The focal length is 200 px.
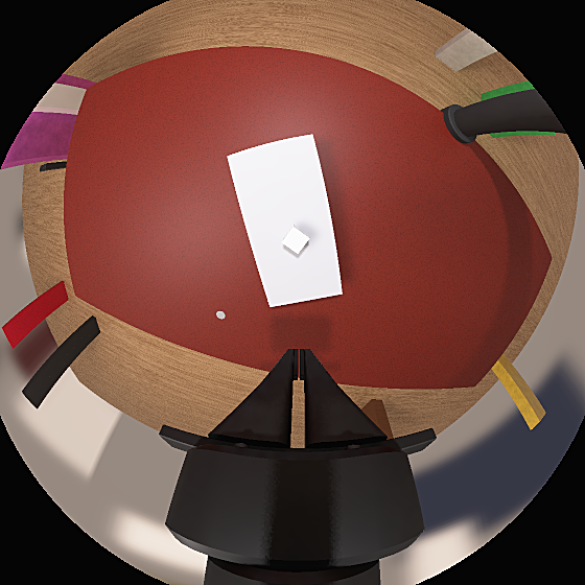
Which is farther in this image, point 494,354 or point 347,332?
point 494,354

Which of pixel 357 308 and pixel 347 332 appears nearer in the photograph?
pixel 357 308

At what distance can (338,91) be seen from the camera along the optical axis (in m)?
0.21

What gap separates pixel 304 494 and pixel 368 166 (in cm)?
37.9

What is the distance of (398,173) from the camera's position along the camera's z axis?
10.69 inches

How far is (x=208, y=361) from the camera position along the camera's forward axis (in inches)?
62.26

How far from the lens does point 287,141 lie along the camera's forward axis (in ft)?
0.72

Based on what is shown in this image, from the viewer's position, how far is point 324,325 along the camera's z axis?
420mm

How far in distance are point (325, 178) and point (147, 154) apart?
1.174 feet

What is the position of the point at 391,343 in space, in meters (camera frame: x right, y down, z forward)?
(0.249, 0.128, 0.444)

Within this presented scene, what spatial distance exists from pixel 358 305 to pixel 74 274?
0.89m

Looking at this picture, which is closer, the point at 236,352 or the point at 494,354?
the point at 236,352

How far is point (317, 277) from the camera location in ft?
1.03

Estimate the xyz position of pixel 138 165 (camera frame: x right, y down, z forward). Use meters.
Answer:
(-0.319, -0.263, 0.259)

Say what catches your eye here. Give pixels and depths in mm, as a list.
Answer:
- box [280,204]: 264 mm
- cube [296,238]: 260 mm

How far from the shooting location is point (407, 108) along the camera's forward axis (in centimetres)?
20.4

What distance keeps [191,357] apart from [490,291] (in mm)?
2012

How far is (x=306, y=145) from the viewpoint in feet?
0.73
